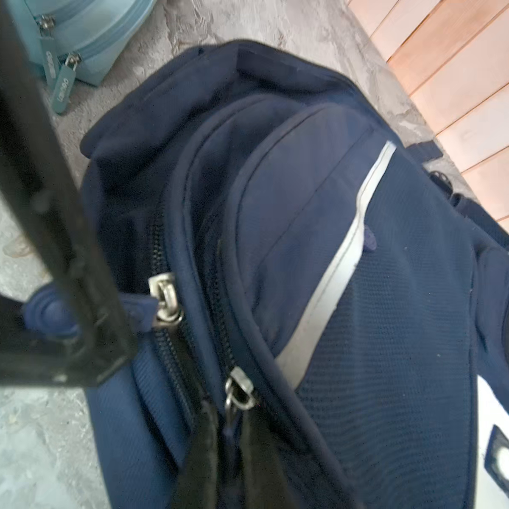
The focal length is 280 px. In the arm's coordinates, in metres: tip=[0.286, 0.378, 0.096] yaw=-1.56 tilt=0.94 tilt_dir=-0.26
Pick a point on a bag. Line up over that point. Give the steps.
Bag: pixel (428, 382)
Going straight down, the gripper lands at: (223, 411)
Gap right in the image ≈ 0.106 m
Gap up in the image ≈ 0.008 m
Image right, in the arm's axes = (cos(yaw), sin(yaw)) = (cos(-1.56), sin(-1.56)) = (0.011, -1.000)
Image up, in the arm's axes = (-sin(yaw), cos(yaw)) = (1.000, 0.011)
Move = gap right × image right + gap up × image up = 0.106 × (0.011, -1.000) + 0.008 × (1.000, 0.011) = (0.009, -0.106) m
New position = tip + move = (0.286, 0.378) + (0.009, -0.106) = (0.295, 0.272) m
Length of the move = √(0.009² + (-0.106)²) = 0.106 m
Already lined up (within 0.02 m)? 0.106 ≥ 0.02, so no
